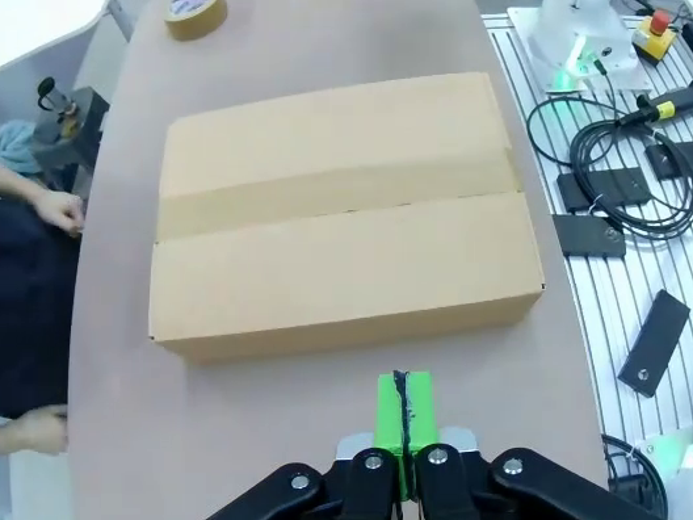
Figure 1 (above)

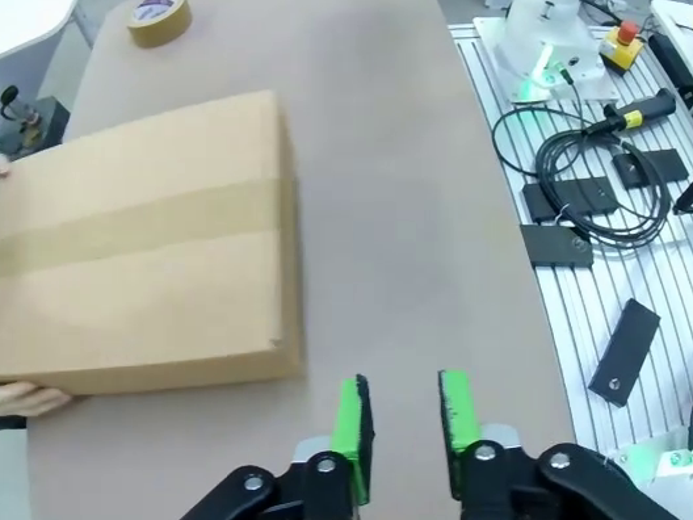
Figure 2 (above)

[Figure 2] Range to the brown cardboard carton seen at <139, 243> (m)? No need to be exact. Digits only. 0.38
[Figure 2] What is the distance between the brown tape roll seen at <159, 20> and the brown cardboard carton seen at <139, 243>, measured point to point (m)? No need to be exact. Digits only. 0.47
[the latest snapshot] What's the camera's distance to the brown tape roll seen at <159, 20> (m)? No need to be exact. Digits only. 0.65
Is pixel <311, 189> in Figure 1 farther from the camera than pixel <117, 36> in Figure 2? no
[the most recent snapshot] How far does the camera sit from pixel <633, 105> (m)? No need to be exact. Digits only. 0.71
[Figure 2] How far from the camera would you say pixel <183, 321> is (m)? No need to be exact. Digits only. 0.35
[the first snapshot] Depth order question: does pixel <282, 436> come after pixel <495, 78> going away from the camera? no
